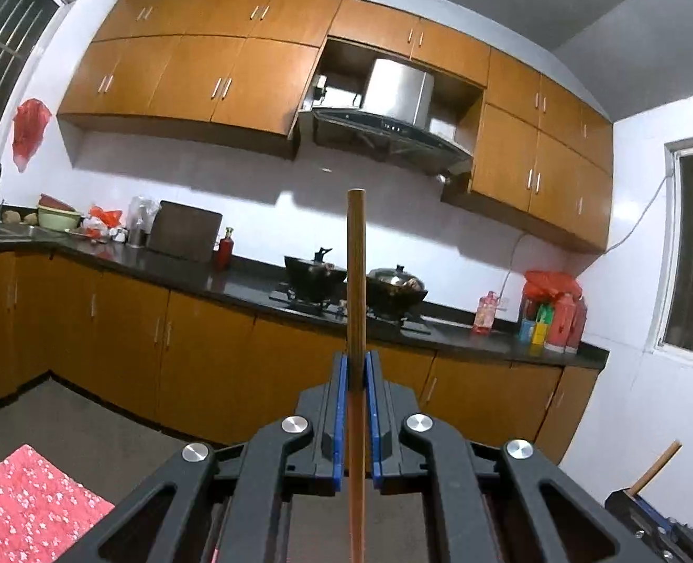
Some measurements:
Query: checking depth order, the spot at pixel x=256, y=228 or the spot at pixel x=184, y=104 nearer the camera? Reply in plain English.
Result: Comparing the spot at pixel x=256, y=228 and the spot at pixel x=184, y=104, the smaller distance from the camera belongs to the spot at pixel x=184, y=104.
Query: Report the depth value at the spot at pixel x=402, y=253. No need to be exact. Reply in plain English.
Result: Along the camera's viewing axis, the spot at pixel x=402, y=253 is 1.9 m out.
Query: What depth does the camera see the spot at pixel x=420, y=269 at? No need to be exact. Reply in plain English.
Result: The spot at pixel x=420, y=269 has a depth from the camera of 1.9 m.
